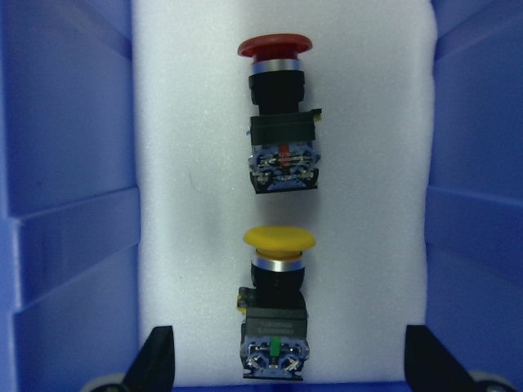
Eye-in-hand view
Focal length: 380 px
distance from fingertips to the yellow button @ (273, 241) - 5 centimetres.
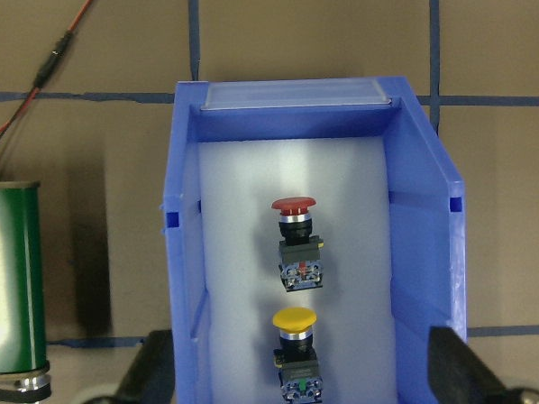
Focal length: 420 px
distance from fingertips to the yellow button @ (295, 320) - 21 centimetres.
